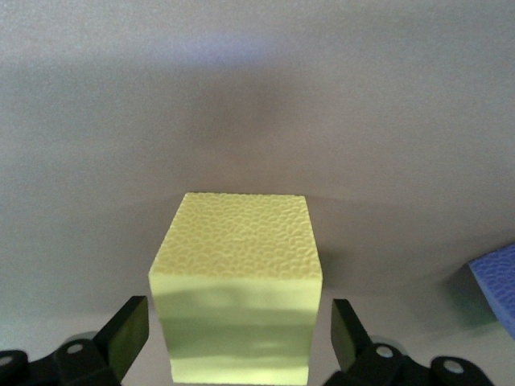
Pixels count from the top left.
**Is the yellow block located at (235, 277) less than 0.1m from the gripper's fingertips? Reply YES or NO.**
YES

**Relative to the gripper's current aim, how far over and up or down is the blue block located at (494, 268)? A rough figure will do. Answer in a sentence.**
The in-plane displacement between the gripper axis and the blue block located at (494, 268) amounts to 0.13m right and 0.02m up.

